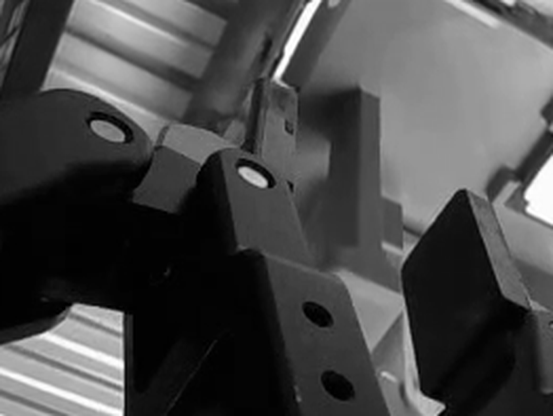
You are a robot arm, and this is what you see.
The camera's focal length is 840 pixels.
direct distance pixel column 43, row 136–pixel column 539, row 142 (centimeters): 30.8
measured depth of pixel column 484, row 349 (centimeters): 12.5
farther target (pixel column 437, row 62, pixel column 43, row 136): pixel column 437, row 62
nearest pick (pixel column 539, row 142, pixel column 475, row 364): pixel column 475, row 364
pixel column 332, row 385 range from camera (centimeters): 8.0
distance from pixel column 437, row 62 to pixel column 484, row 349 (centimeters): 24.9
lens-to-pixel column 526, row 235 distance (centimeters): 39.9
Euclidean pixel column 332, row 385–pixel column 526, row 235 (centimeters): 34.0
